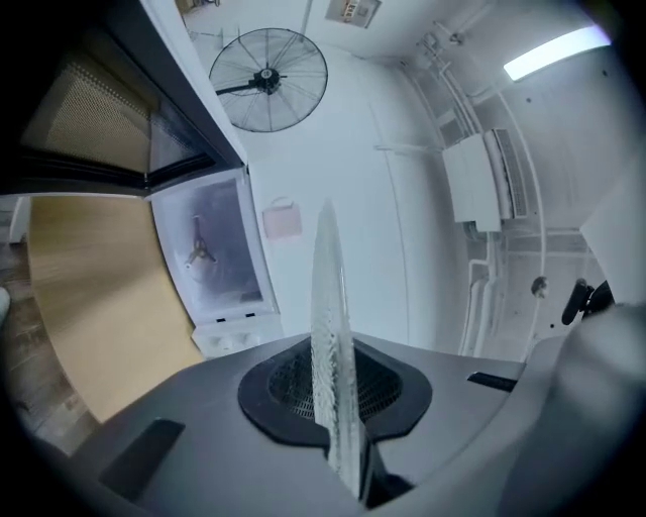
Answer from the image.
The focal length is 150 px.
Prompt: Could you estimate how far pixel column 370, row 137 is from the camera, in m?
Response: 1.26m.

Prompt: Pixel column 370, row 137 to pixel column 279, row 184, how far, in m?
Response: 1.03m.

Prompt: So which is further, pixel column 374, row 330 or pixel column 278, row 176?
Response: Pixel column 374, row 330.

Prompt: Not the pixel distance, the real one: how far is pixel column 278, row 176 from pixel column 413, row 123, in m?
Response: 1.79m.

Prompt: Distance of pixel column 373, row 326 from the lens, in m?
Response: 1.35m.

